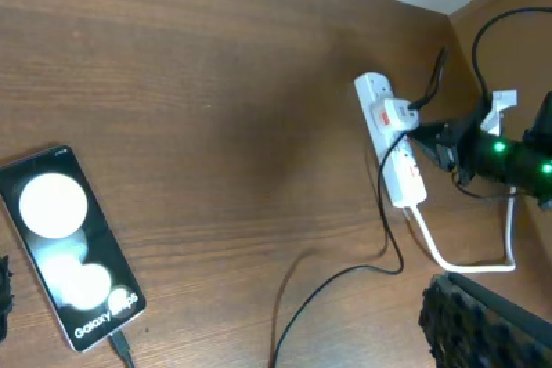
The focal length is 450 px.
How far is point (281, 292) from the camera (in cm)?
48.6
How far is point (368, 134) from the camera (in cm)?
67.7
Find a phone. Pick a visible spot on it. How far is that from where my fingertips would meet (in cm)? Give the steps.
Where the fingertips would meet: pixel (222, 292), depth ≈ 9.5 cm
Phone: pixel (89, 280), depth ≈ 37.8 cm
Ahead = object depth − fingertip depth = 37.8 − 9.5 = 28.3 cm
Right of the fingertips ≈ -11.5 cm
Down from the fingertips ≈ 9.0 cm
Total distance = √(ahead² + right² + down²) = √(28.3² + (-11.5)² + 9.0²) = 31.8 cm
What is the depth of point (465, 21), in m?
0.98
